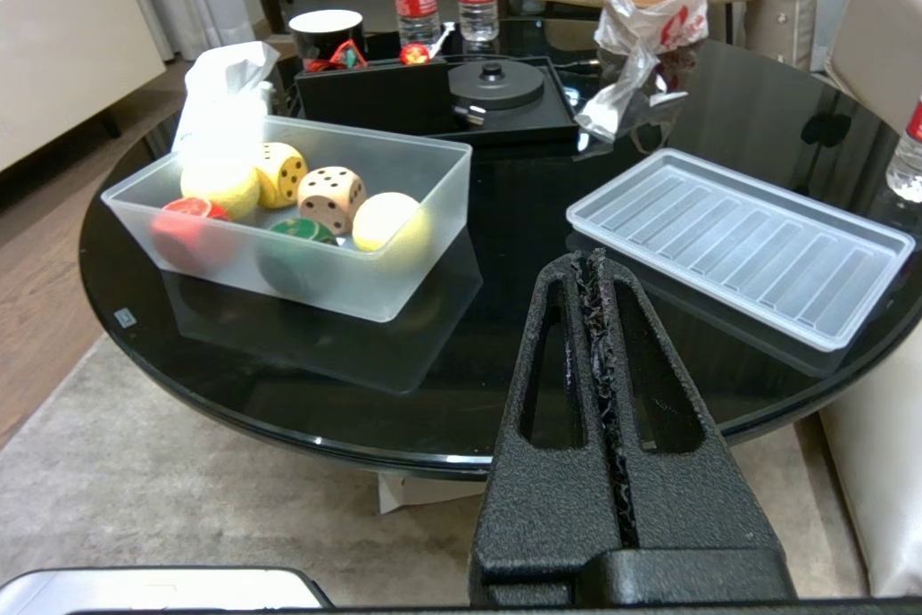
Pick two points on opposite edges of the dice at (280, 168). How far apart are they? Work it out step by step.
Actual span ≈ 6.6 cm
Edges: (269, 208), (288, 144)
Span in pixels = √((288 − 269)² + (208 − 144)²) = 67 px
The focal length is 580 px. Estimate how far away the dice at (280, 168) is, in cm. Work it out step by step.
Distance = focal length × actual span / span in pixels = 580 × 6.6 / 67 = 57.1 cm
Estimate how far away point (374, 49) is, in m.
0.934
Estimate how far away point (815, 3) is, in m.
1.431
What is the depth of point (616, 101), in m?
0.727
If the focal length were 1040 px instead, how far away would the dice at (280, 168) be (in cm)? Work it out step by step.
Distance = focal length × actual span / span in pixels = 1040 × 6.6 / 67 = 102.4 cm
